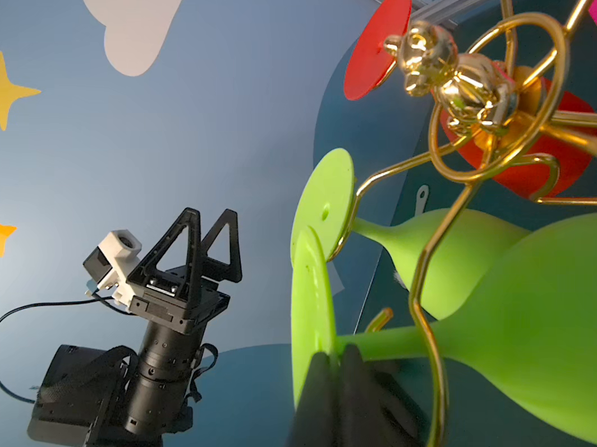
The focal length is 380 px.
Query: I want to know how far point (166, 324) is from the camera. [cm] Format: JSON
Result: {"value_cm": 37.9}
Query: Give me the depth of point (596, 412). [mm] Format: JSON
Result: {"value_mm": 118}
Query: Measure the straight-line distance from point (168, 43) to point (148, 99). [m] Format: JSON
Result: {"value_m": 0.100}
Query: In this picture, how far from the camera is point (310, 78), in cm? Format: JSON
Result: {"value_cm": 72.1}
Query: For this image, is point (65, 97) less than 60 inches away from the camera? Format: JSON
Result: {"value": true}
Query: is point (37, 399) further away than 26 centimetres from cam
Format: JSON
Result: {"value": true}
